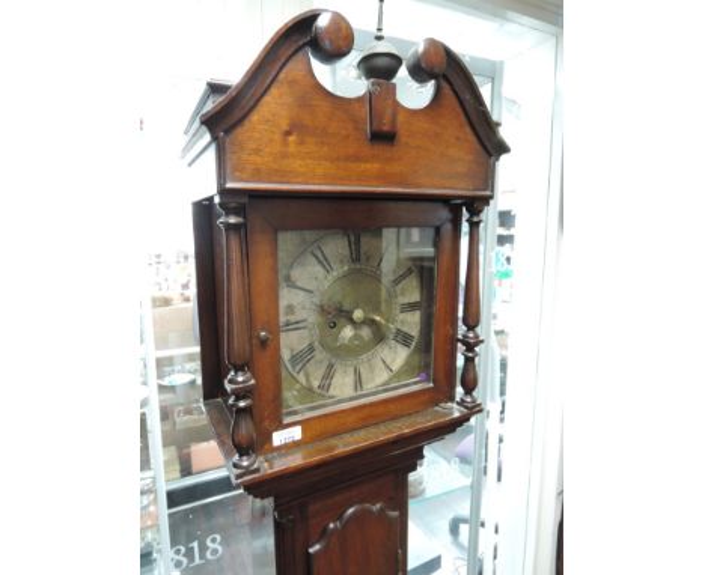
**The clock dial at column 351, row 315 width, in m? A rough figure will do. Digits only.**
0.29

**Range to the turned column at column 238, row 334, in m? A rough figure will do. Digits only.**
0.65

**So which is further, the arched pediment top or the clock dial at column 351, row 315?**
clock dial

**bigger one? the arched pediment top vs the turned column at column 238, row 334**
arched pediment top

